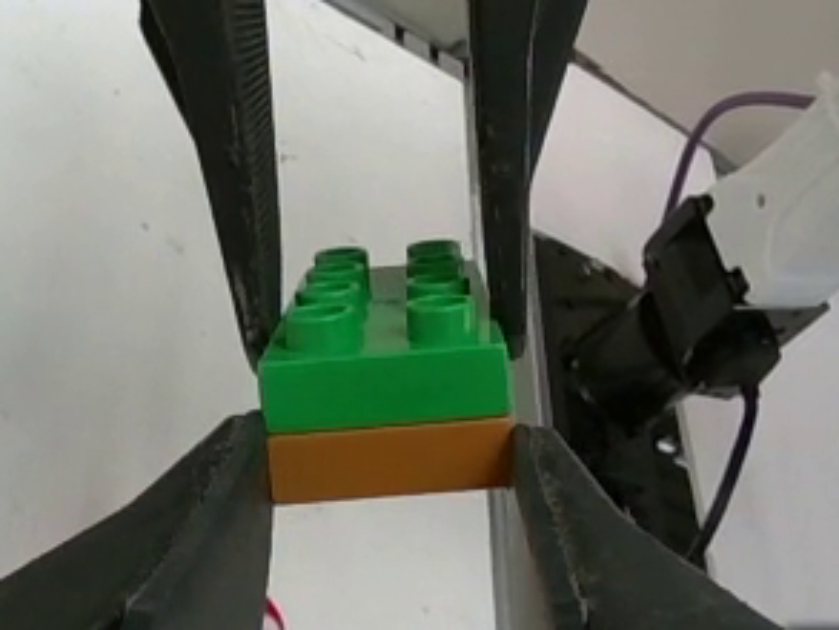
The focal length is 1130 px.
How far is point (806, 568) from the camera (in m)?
0.71
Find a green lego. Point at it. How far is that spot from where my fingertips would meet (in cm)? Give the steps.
Where the fingertips would meet: at (390, 449), depth: about 14.9 cm
Green lego: at (379, 347), depth: about 14.6 cm
Ahead = object depth - fingertip depth = 14.6 - 14.9 = -0.3 cm
Right of the fingertips: about -0.1 cm
Down from the fingertips: about -1.4 cm
Distance = sqrt(ahead^2 + right^2 + down^2) = sqrt((-0.3)^2 + (-0.1)^2 + (-1.4)^2) = 1.4 cm
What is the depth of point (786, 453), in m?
0.77
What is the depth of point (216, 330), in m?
0.51
